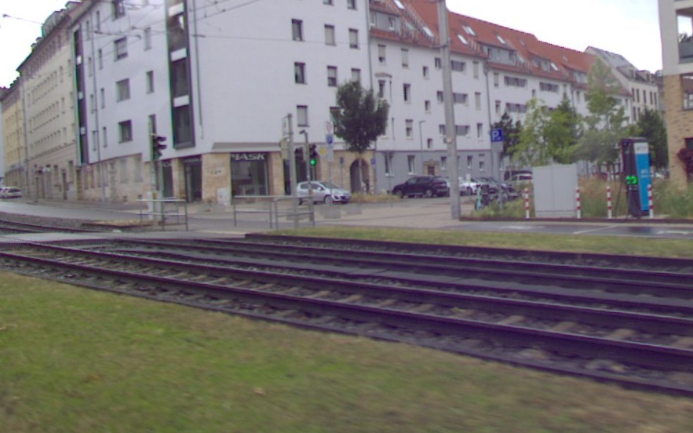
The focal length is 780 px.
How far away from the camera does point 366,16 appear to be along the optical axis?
62564mm

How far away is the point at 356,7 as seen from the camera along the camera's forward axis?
61.8 metres

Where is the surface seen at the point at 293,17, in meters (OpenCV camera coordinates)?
(-3.78, -14.01, 56.77)

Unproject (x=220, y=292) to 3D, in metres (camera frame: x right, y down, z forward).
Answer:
(-1.89, 1.11, 12.54)

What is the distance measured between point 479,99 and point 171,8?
33305 millimetres

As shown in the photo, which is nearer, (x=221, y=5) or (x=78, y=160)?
(x=221, y=5)

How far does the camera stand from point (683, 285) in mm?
10173

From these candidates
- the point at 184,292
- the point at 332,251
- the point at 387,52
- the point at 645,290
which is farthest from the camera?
the point at 387,52

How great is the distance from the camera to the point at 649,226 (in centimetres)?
2131

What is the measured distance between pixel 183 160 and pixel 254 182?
6.43 metres

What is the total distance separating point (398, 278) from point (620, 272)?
346 cm

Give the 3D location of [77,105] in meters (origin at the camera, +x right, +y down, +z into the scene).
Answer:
(-24.22, -9.94, 74.54)

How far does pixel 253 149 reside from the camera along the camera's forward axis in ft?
177

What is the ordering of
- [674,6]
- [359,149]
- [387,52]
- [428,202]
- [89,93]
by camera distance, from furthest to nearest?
[89,93], [387,52], [428,202], [359,149], [674,6]

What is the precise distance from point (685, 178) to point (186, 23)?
33902 millimetres

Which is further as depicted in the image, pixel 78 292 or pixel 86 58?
pixel 86 58

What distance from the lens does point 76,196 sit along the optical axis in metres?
77.0

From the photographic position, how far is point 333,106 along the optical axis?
59517 mm

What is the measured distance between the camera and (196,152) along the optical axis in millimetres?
53232

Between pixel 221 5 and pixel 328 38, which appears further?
pixel 328 38

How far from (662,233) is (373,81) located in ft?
146

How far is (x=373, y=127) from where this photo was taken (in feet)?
164

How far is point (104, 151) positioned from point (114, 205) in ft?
14.8
